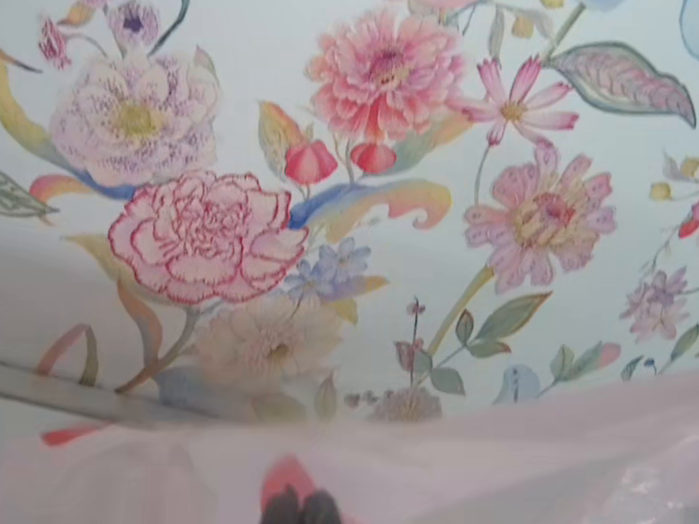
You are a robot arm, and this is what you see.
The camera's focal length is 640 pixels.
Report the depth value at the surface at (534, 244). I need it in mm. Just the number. 623
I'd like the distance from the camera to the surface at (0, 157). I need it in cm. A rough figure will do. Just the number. 44
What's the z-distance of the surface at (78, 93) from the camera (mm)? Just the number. 427
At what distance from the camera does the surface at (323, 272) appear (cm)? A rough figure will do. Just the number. 58
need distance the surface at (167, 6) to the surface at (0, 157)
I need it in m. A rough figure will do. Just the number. 0.16
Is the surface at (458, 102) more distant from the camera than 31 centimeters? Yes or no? Yes
